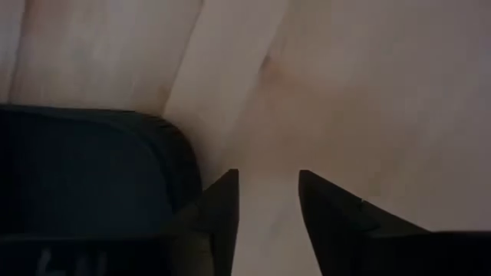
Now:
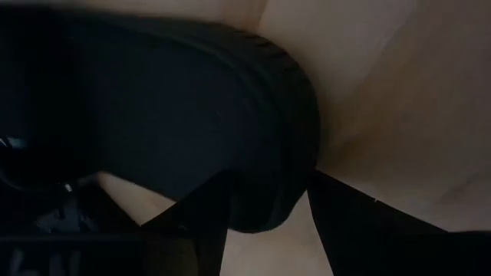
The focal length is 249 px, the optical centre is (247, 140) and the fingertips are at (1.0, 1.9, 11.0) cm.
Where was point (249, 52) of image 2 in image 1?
[159, 134]
